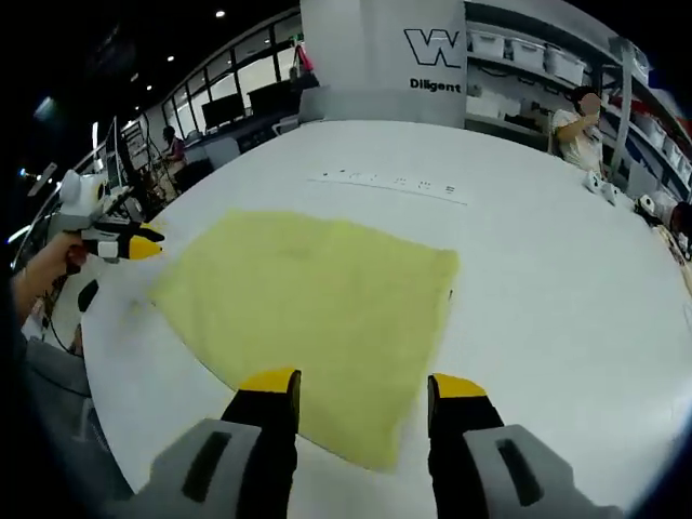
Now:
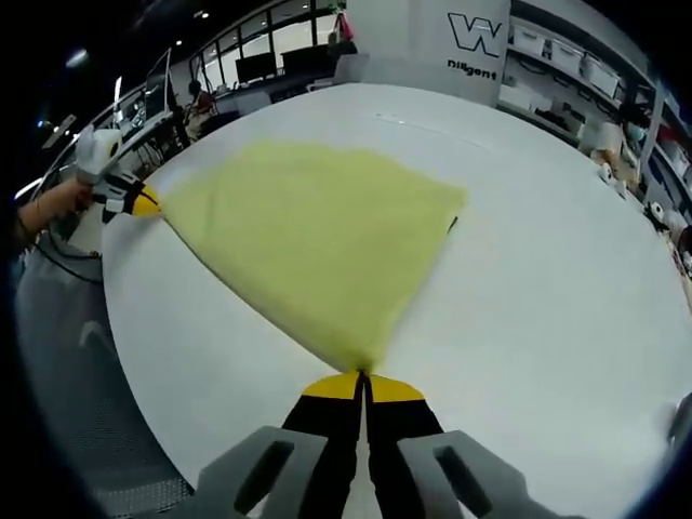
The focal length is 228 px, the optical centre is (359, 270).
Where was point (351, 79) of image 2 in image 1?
[316, 116]
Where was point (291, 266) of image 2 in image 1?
hidden
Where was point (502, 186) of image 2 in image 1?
[474, 272]
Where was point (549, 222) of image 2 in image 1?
[535, 312]
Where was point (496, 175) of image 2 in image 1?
[467, 252]
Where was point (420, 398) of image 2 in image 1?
on the gripper
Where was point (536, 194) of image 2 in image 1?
[520, 265]
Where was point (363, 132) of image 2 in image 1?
[306, 210]
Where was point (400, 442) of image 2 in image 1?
on the gripper
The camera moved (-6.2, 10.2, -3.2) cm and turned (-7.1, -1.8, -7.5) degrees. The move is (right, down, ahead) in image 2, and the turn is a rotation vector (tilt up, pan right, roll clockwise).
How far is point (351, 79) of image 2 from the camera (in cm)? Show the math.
Match in image 1: (316, 116)
Lens distortion: too large to triangulate
Estimated depth ≈ 160.7 cm
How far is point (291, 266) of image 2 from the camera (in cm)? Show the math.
Match in image 1: hidden, so can't triangulate
Estimated depth ≈ 16.4 cm
